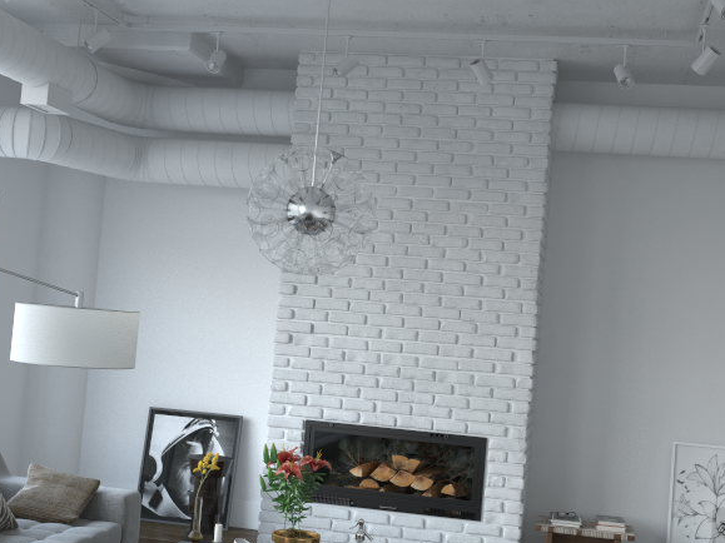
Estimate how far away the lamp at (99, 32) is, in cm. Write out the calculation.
Opposite edges: (94, 11), (111, 37)
Real size ≈ 17.9 cm
Apparent size = √((111 - 94)² + (37 - 11)²) = 31 px
Focal length ≈ 1110 px
Distance from the camera = focal length × real size / apparent size = 1110 × 17.9 / 31 = 640.9 cm
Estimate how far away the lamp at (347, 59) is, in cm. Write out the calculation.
Opposite edges: (350, 36), (336, 76)
Real size ≈ 24.4 cm
Apparent size = √((350 - 336)² + (76 - 36)²) = 42 px
Distance from the camera = focal length × real size / apparent size = 1110 × 24.4 / 42 = 644.9 cm
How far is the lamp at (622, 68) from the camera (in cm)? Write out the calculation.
Opposite edges: (624, 47), (632, 87)
Real size ≈ 22.3 cm
Apparent size = √((632 - 624)² + (87 - 47)²) = 41 px
Distance from the camera = focal length × real size / apparent size = 1110 × 22.3 / 41 = 603.7 cm
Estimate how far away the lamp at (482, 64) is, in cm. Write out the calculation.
Opposite edges: (480, 40), (490, 87)
Real size ≈ 27.4 cm
Apparent size = √((490 - 480)² + (87 - 40)²) = 48 px
Distance from the camera = focal length × real size / apparent size = 1110 × 27.4 / 48 = 633.6 cm
